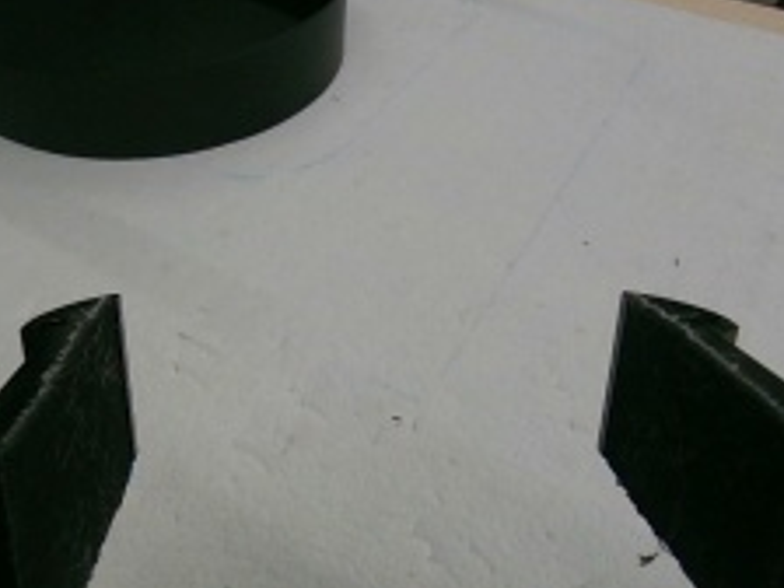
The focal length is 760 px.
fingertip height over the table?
5.3 cm.
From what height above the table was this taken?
14.3 cm.
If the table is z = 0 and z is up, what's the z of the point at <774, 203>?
0.0 cm.
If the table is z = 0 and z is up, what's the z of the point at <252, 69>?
2.4 cm.
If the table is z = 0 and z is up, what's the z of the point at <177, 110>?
1.6 cm.
